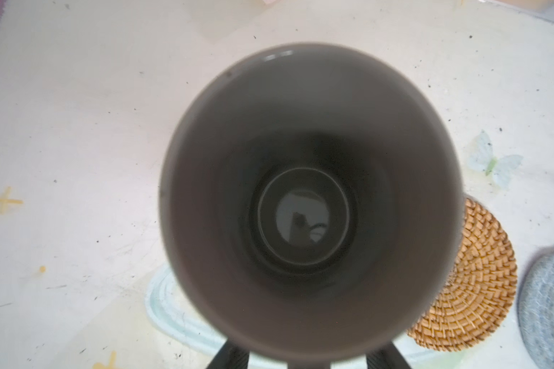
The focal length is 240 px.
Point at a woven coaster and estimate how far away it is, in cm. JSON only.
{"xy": [472, 305], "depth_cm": 18.0}
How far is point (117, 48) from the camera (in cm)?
18.7
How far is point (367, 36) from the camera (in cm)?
19.8
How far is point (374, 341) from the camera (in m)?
0.061
